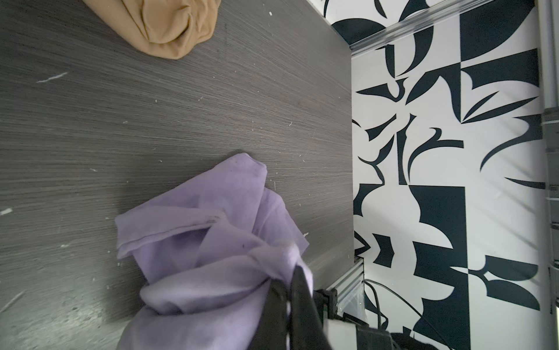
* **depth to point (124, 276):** 22.0cm
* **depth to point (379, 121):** 69.0cm
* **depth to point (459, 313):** 54.1cm
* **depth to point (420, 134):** 60.9cm
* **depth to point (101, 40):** 21.0cm
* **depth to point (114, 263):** 21.3cm
